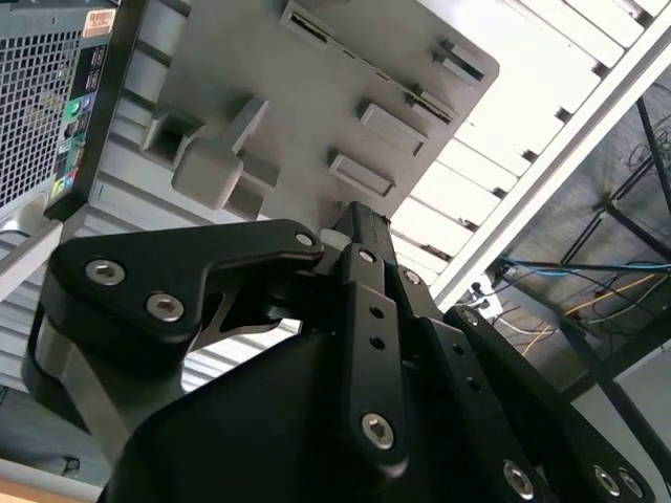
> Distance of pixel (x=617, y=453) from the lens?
Approximately 9.0 centimetres.
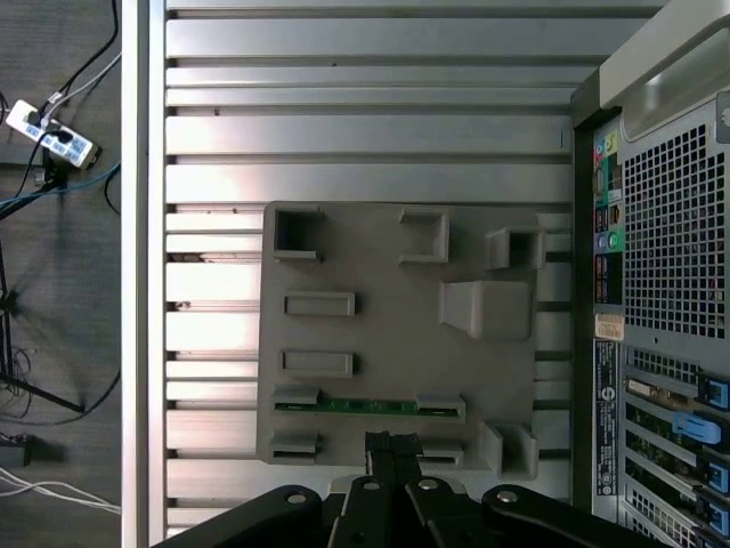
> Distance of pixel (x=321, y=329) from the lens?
Approximately 35.3 centimetres.
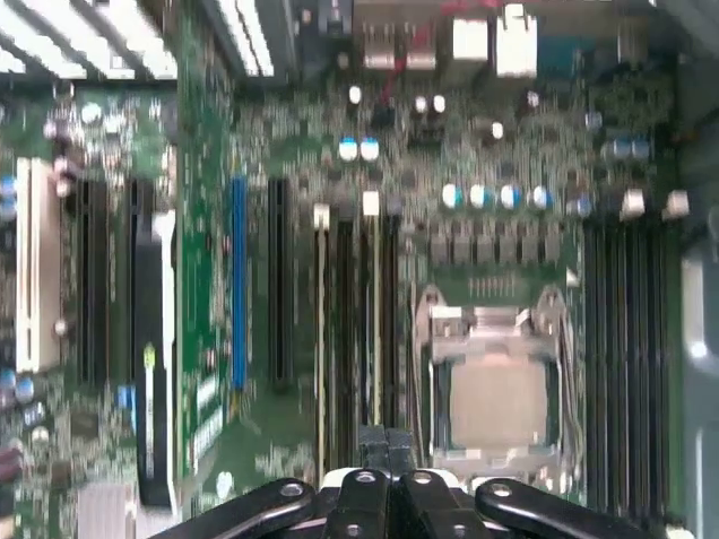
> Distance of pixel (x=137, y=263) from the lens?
Approximately 13.0 centimetres.
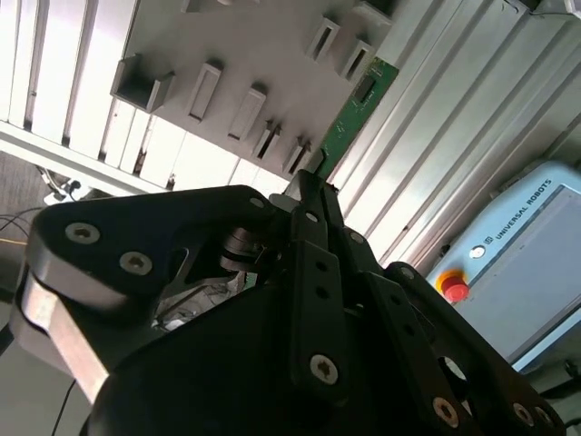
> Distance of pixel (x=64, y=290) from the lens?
Approximately 7.0 centimetres.
